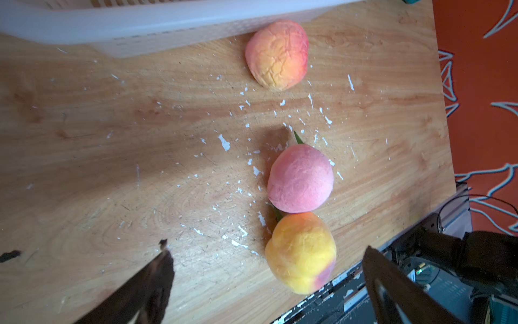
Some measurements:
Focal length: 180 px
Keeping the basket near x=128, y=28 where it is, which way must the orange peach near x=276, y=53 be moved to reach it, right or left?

left

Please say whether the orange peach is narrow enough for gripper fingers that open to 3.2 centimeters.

no

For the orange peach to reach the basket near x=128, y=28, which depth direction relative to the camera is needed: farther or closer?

closer

